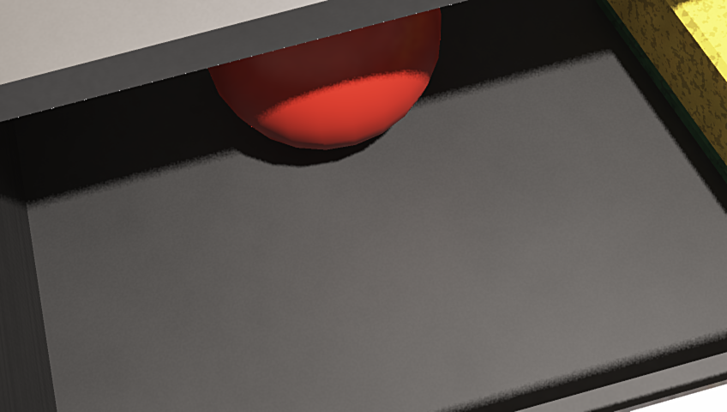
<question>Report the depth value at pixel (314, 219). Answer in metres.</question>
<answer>0.320</answer>
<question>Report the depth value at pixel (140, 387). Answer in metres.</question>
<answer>0.303</answer>
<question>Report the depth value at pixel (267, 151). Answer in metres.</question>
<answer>0.330</answer>
